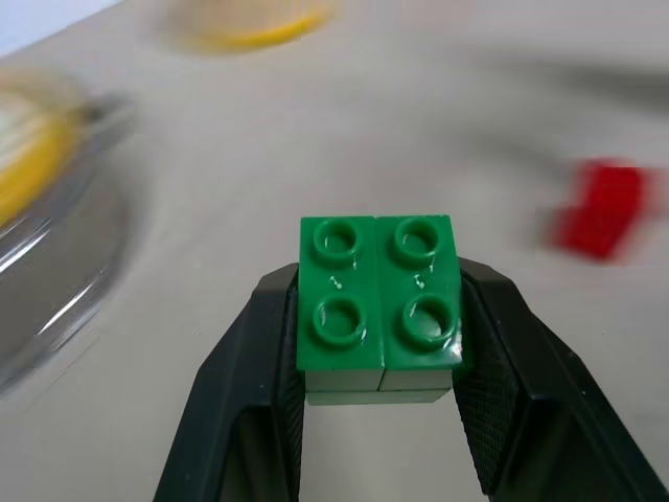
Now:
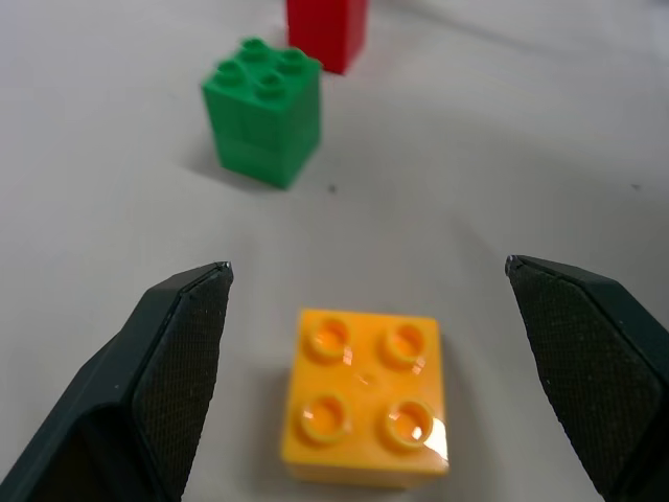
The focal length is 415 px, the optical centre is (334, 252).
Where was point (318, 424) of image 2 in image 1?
moved
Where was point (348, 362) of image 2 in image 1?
moved
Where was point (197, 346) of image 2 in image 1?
on the gripper
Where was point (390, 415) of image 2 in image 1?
moved
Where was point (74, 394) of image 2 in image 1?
on the gripper
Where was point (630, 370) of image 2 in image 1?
on the gripper
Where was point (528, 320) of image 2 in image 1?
on the gripper
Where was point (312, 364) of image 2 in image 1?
moved
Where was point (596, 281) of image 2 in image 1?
on the gripper
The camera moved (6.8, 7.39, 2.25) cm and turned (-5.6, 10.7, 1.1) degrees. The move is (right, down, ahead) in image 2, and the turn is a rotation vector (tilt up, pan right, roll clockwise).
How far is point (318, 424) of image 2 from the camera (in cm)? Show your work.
In image 1: it moved, so can't triangulate
Estimated depth ≈ 8.5 cm
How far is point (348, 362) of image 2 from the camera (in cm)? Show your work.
In image 1: it moved, so can't triangulate
Estimated depth ≈ 9.2 cm
